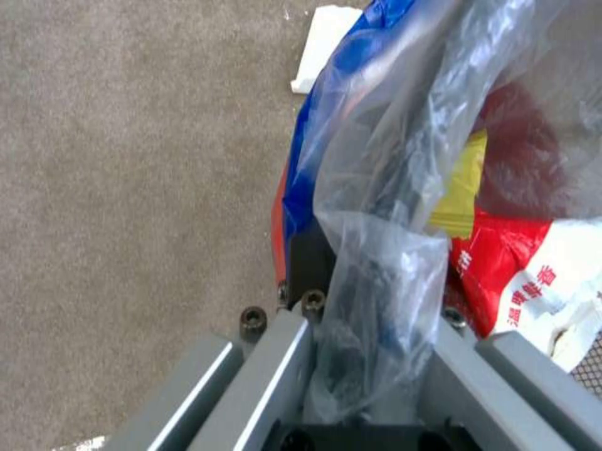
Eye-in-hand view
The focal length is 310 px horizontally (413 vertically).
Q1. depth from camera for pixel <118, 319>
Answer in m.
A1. 0.382 m

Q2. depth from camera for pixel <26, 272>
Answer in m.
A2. 0.372 m

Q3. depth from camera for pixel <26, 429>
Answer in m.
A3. 0.356 m

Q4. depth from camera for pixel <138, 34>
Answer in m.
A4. 0.433 m

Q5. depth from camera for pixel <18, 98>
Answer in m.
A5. 0.394 m

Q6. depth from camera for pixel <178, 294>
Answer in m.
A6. 0.399 m

